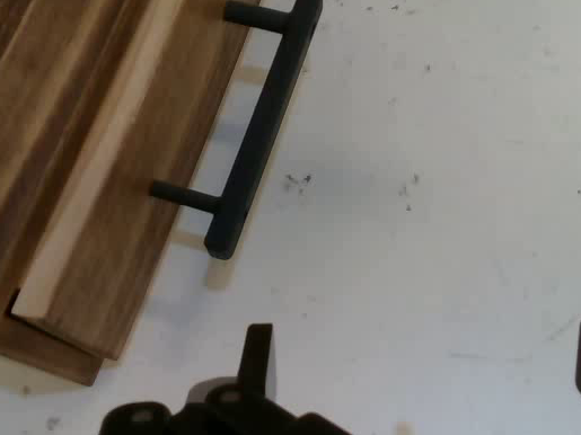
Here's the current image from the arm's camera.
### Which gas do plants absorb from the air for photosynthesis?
Carbon dioxide

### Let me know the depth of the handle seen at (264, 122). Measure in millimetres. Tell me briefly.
388 mm or so.

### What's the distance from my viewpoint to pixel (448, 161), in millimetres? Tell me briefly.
444 mm from the camera.

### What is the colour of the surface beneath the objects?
White or pale grey

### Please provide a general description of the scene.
A brown wooden object with a black bar-shaped handle rests at the upper left on a pale surface marked with small dark specks. Part of a black gripper is visible along the bottom edge, and much of the surface to the right is empty.

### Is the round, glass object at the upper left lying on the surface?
The object there is wooden and straight-edged, not round or glass.

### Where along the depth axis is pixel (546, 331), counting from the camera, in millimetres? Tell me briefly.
Roughly 396 mm.

